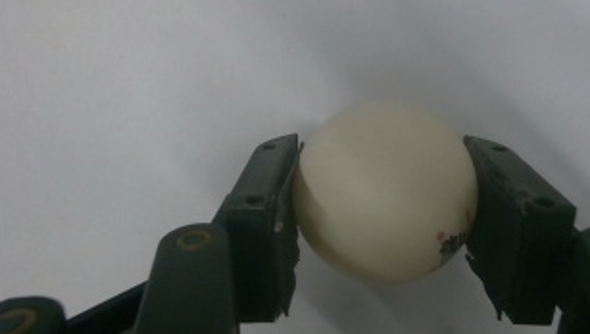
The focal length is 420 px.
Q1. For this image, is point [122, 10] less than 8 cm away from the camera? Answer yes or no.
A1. no

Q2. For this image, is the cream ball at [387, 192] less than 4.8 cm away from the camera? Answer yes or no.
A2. no

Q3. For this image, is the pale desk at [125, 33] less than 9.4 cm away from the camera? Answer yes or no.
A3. no

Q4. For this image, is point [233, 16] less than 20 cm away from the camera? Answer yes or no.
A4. yes

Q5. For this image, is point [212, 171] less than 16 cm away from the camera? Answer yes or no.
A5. yes

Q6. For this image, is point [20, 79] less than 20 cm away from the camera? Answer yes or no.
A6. yes

